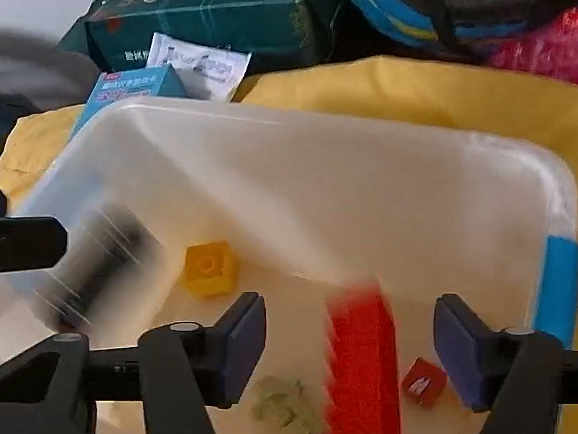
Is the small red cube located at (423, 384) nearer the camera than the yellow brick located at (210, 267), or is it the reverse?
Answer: The small red cube
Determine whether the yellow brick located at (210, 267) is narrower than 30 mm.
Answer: No
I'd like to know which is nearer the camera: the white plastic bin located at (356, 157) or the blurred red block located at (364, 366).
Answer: The blurred red block
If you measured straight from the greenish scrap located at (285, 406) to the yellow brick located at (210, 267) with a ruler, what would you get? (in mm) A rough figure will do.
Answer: 117 mm
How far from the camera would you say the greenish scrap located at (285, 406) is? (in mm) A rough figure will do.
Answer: 306 mm
